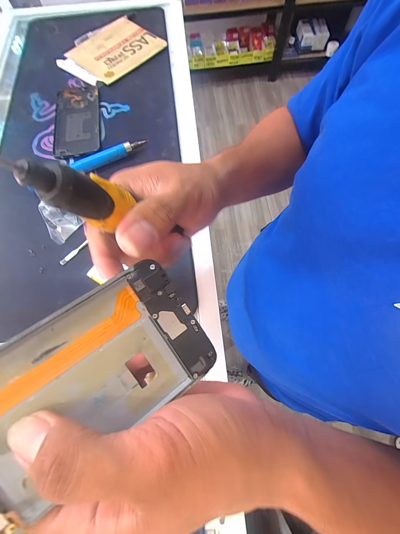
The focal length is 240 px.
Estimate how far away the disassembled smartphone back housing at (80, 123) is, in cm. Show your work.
Endpoints: (74, 86), (74, 158)
Actual size ≈ 12.6 cm
Apparent size = 158 - 86 = 72 px
Depth = focal length · actual size / apparent size = 240 · 12.6 / 72 = 42.0 cm
